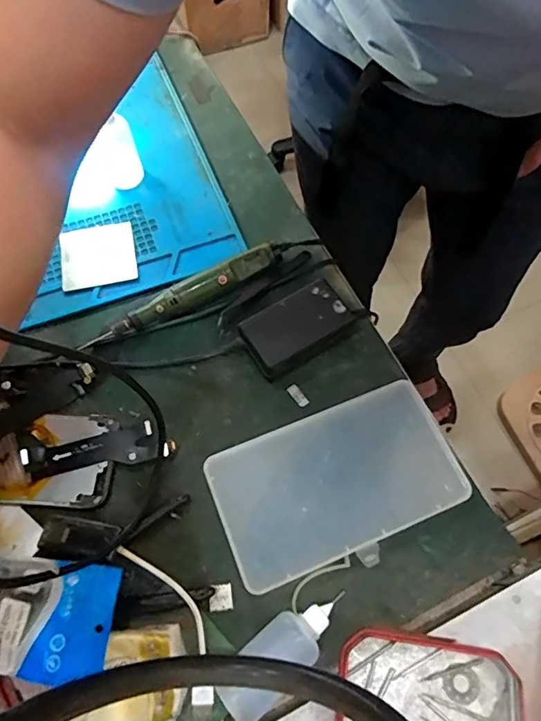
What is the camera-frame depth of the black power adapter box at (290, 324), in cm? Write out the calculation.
Edges: (251, 356), (343, 301)
Actual size parallel to the image plane ≈ 8.9 cm
Apparent size = √((343 - 251)² + (356 - 301)²) = 107 px
Focal length ≈ 490 px
Depth = focal length · actual size / apparent size = 490 · 8.9 / 107 = 40.8 cm
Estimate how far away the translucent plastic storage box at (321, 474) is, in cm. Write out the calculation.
Edges: (223, 529), (440, 431)
Actual size parallel to the image plane ≈ 17.5 cm
Apparent size = √((440 - 223)² + (529 - 431)²) = 238 px
Depth = focal length · actual size / apparent size = 490 · 17.5 / 238 = 36.0 cm
